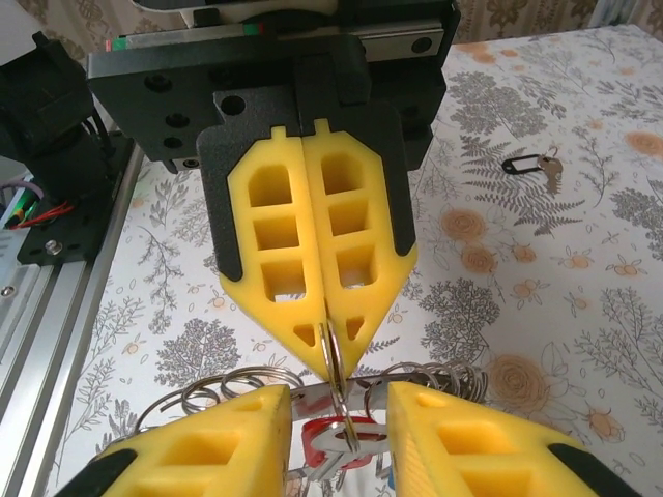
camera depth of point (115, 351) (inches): 12.1
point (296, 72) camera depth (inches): 4.1
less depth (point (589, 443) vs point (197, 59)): point (197, 59)
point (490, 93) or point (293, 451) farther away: point (490, 93)
